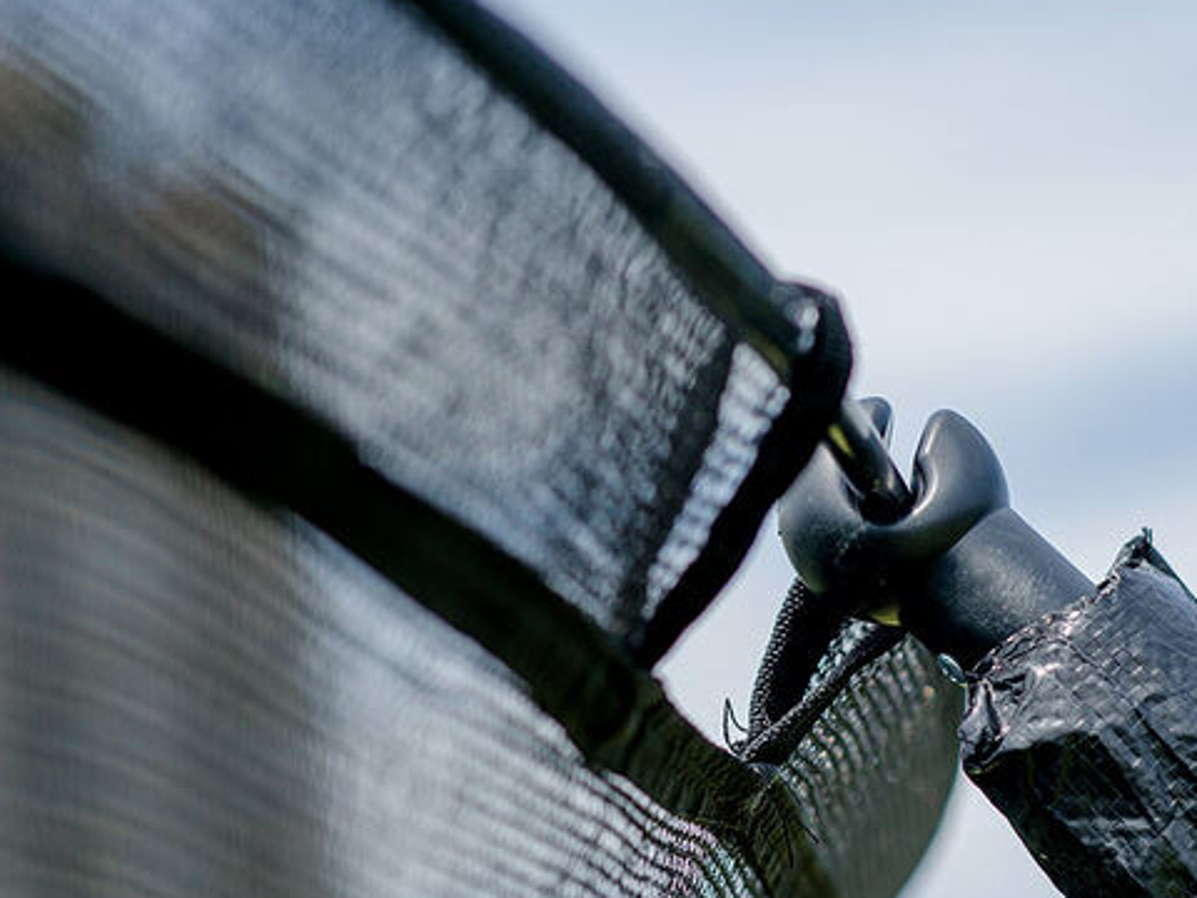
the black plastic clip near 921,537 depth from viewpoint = 0.65 meters
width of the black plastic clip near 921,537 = 0.04 meters
